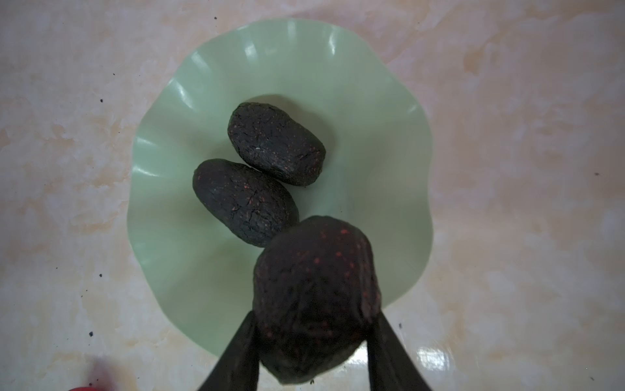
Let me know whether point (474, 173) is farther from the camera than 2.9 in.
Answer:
yes
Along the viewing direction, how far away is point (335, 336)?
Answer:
Approximately 67 mm.
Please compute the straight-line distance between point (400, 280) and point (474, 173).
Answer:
About 112 mm apart.
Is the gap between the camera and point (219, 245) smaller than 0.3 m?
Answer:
yes
